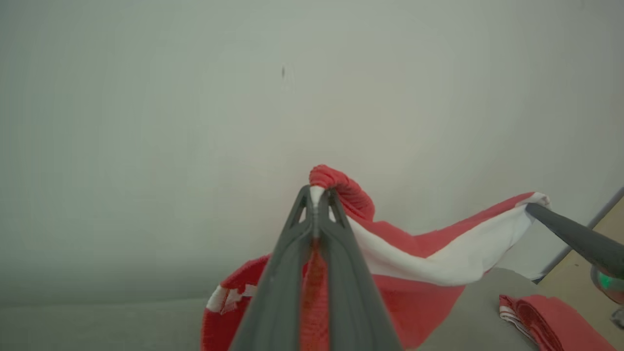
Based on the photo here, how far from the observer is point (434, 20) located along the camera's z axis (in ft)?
1.043

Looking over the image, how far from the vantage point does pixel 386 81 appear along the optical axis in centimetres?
34.0

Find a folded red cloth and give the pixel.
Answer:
(551, 321)

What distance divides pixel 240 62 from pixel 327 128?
0.469 feet

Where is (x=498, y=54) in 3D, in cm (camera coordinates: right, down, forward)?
(30.9, -21.9, 37.9)

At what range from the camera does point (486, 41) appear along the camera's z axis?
360 mm

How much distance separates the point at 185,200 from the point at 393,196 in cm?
36.0

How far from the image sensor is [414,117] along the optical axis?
38.7cm

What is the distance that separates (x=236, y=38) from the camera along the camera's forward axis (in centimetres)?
25.6

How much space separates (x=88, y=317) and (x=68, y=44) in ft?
0.884

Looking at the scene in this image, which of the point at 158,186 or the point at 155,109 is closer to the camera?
the point at 155,109

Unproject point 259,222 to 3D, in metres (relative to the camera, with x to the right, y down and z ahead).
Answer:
(-0.089, 0.061, 0.385)

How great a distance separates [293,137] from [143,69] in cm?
18.6

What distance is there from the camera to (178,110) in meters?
0.268

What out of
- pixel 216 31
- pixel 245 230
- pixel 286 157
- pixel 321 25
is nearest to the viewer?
pixel 216 31

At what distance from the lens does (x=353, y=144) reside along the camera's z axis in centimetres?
37.3

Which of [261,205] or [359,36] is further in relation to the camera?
[261,205]

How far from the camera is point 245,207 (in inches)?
14.29
